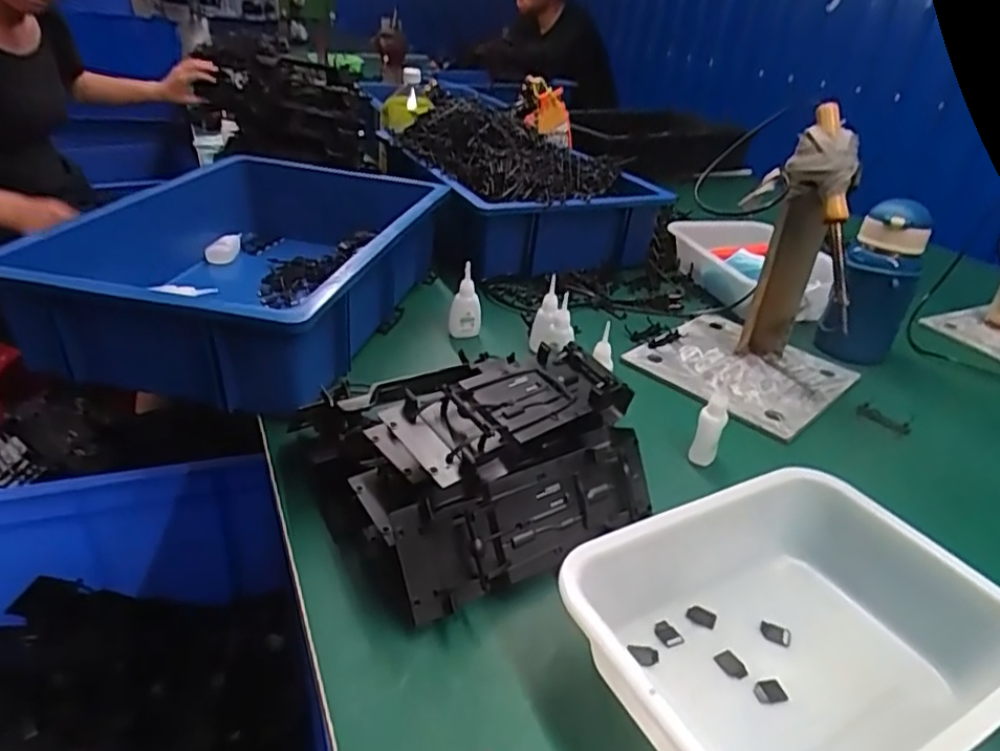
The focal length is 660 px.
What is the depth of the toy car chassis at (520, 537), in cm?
44.6
